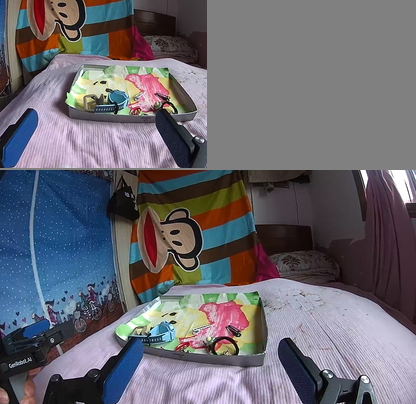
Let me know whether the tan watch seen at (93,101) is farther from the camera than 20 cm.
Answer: Yes.
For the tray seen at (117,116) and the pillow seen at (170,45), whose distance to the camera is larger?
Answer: The pillow.
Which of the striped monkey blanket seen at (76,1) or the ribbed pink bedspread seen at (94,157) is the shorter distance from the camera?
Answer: The ribbed pink bedspread.
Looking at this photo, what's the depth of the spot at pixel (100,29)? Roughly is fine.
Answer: 144 cm.
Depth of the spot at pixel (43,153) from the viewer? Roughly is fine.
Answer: 20 cm.
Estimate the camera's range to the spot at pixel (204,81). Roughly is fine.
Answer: 47 cm.
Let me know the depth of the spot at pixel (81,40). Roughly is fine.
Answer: 141 cm.
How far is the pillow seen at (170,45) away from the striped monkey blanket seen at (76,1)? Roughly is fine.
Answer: 112 cm.
